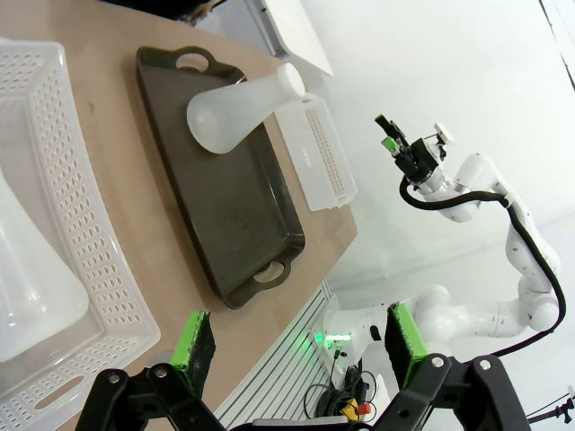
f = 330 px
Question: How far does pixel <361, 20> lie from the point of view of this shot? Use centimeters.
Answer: Approximately 134 cm.

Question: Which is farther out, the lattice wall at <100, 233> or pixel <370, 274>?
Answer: Pixel <370, 274>, by depth.

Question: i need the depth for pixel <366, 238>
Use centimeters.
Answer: Around 175 cm.

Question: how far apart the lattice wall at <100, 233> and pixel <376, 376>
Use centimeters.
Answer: About 131 cm apart.

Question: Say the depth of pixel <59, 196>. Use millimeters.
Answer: Depth: 253 mm.

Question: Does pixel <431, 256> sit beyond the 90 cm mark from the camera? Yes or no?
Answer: Yes.

